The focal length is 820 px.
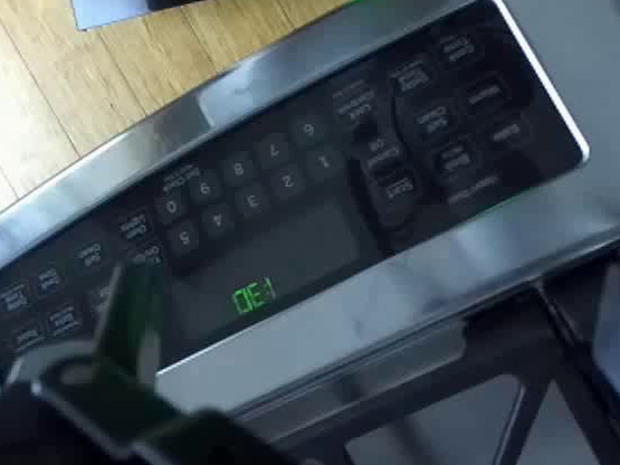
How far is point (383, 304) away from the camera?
376 millimetres

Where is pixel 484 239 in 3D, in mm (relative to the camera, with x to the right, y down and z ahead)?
(74, 3, 363)

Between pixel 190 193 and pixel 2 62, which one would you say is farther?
pixel 2 62

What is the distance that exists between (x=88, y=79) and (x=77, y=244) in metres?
1.133

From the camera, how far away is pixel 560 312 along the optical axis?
358mm

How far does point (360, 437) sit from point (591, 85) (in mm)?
182

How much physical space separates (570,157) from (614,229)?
35 millimetres

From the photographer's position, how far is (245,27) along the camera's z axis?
141.8 centimetres

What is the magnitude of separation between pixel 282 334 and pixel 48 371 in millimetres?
275

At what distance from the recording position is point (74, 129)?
1.500 meters

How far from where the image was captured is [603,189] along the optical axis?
0.350m

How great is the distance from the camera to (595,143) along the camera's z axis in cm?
34.9

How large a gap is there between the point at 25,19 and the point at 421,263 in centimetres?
131.6

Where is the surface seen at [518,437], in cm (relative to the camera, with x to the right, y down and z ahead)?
(8.9, 8.9, 36.9)

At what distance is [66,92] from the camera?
1489mm

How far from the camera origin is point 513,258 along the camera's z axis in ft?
1.185

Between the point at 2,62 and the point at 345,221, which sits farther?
the point at 2,62

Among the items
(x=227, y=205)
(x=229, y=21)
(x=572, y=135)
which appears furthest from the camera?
(x=229, y=21)

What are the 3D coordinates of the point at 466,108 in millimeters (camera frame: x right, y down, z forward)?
(66, -54, 362)

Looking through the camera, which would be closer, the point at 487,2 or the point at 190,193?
the point at 487,2

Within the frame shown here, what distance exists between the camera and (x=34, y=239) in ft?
1.406

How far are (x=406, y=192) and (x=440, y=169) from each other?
1.8 centimetres

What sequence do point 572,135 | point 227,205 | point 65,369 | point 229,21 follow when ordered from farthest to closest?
point 229,21
point 227,205
point 572,135
point 65,369
